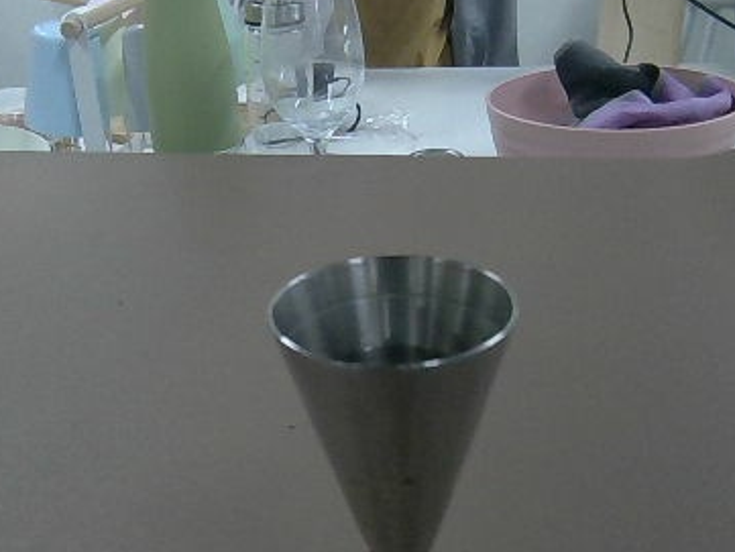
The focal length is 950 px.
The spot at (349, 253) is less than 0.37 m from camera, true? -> No
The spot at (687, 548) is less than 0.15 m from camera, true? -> No
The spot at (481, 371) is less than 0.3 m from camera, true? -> Yes
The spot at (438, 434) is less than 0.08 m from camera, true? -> No
